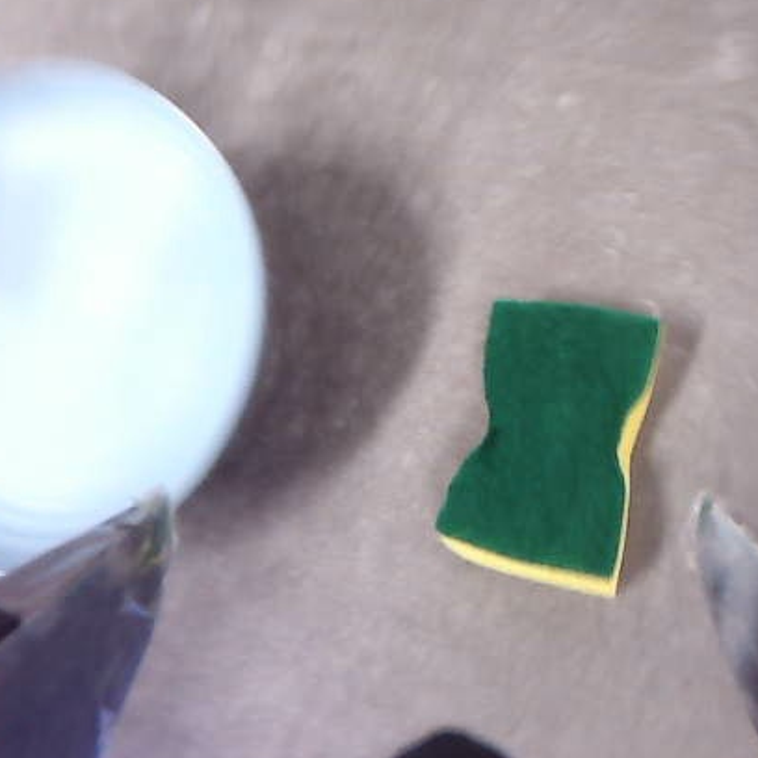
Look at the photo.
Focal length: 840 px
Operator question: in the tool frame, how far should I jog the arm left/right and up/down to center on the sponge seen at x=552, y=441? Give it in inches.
Right 1.7 inches, down 2.6 inches.

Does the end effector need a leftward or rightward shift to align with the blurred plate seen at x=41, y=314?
Left.

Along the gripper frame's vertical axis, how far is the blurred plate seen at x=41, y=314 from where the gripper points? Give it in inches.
Down 1.7 inches.

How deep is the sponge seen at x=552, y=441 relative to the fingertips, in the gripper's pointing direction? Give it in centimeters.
15.8 centimeters.

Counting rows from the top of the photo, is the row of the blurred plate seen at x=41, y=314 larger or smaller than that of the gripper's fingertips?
Smaller.

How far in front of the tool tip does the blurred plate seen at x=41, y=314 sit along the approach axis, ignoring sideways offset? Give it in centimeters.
23.1 centimeters.

